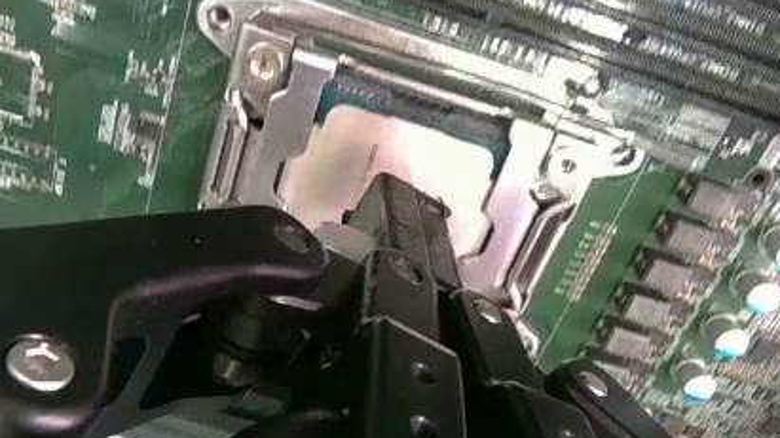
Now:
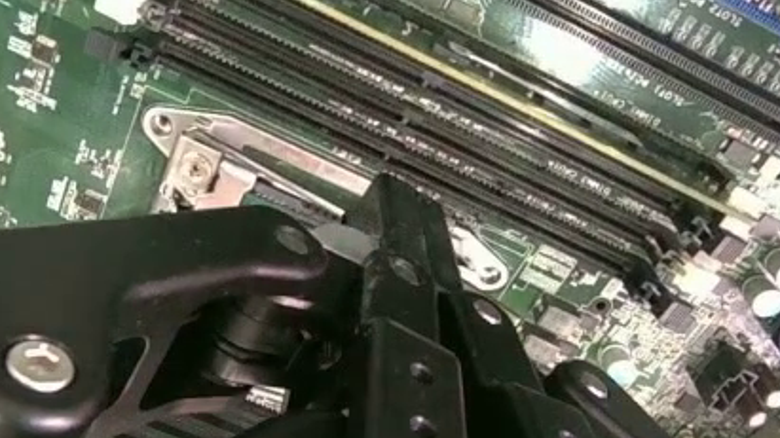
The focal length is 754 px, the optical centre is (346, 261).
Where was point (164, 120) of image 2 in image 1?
[221, 13]
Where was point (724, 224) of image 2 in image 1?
out of view
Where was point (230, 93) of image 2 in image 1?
out of view
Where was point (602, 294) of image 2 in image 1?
[760, 164]
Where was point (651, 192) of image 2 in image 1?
out of view
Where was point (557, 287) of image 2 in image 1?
[703, 161]
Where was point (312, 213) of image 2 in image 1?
[404, 103]
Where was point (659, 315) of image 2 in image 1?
out of view
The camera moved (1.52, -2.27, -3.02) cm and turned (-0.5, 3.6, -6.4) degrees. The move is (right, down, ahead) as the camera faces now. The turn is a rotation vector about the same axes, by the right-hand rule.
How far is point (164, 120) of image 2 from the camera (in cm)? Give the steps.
In image 1: (221, 13)
Lens distortion: small
Without the rotation = (221, 13) rotated by (0.5, -3.6, 6.4) degrees = (201, -12)
Shift in y = -12 - 120 = -132 px
Pixels from centre = -12 - 261 = -273 px
Depth = (focal length × move down - pixels from centre × move ahead) / shift = (754 × (-2.27) - (-273) × (-3.02)) / (-132) = (-1711.58 - 824.46) / (-132) = -2536.04 / (-132) = 19.2 cm
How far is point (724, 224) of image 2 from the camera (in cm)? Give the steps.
In image 1: out of view, so can't triangulate
Estimated depth ≈ 17.7 cm
